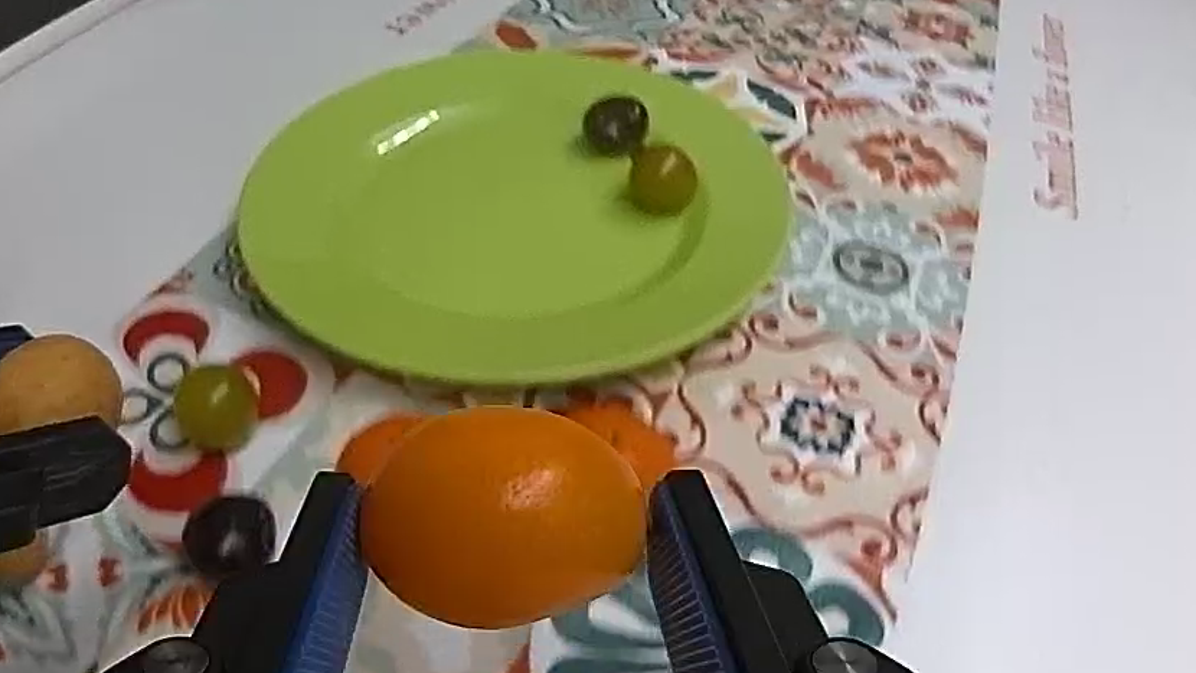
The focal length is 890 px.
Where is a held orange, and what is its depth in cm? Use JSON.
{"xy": [506, 518], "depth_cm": 10.6}
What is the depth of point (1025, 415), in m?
0.277
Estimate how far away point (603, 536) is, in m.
0.107
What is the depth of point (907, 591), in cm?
22.9
